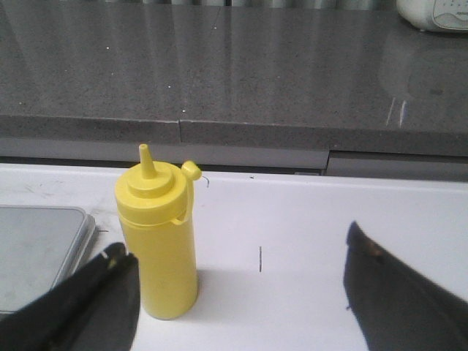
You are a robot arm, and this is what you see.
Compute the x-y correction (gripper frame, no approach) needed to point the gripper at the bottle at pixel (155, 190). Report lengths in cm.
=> left 6.4 cm, down 4.5 cm
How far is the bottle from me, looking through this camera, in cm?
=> 28.2 cm
